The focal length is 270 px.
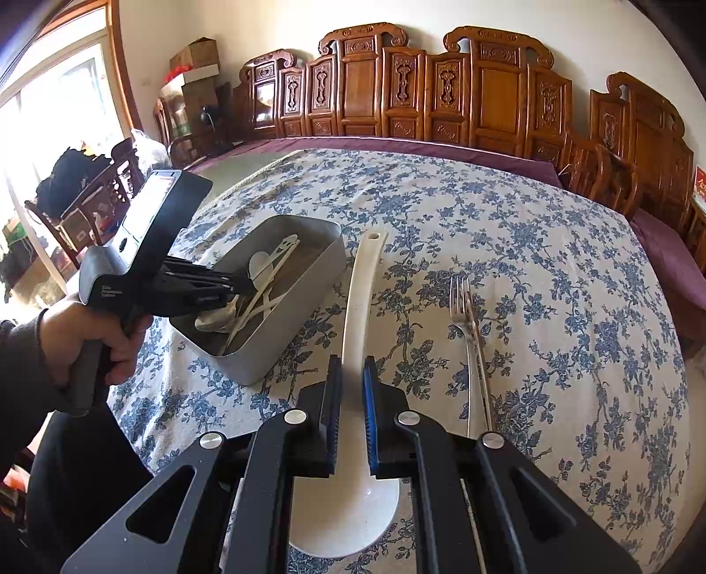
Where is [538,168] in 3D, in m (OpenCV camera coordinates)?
(0.776, -0.538, 0.834)

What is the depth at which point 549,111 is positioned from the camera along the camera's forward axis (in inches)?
28.97

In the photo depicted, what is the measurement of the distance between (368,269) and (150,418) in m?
0.284

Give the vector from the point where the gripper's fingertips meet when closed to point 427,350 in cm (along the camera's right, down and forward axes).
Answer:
(7.2, 1.4, 12.2)

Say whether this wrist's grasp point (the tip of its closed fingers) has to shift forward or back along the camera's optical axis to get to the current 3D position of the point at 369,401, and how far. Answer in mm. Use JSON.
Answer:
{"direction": "back", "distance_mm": 38}

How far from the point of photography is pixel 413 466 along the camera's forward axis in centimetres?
6.6

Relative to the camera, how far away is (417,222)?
0.402 metres

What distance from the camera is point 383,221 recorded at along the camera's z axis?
40.6cm

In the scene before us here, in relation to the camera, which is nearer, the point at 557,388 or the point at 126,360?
the point at 126,360

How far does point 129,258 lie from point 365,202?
0.400 m

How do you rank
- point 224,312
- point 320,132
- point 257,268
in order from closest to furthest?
point 224,312, point 257,268, point 320,132

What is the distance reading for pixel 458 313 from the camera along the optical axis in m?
0.275

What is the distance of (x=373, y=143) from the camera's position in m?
1.128

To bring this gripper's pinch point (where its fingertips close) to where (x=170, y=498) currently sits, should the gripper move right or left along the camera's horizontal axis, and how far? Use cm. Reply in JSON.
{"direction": "left", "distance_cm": 4.8}

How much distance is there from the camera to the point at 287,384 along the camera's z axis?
0.243m

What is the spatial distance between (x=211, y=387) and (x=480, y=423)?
258mm

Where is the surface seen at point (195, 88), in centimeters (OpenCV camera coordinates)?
(-112.8, -152.0, 127.6)

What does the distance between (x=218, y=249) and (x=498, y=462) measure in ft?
1.539

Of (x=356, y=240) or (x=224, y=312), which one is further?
(x=356, y=240)

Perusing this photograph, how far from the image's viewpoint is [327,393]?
0.094m

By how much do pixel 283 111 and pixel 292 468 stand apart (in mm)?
1869

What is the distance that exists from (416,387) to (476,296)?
0.134 metres

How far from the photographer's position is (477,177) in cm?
52.0

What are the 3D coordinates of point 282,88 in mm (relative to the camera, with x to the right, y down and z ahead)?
(-441, -1334, 1313)

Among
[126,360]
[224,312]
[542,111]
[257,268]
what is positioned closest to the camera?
[126,360]

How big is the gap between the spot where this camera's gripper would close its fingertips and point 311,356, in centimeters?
14.0
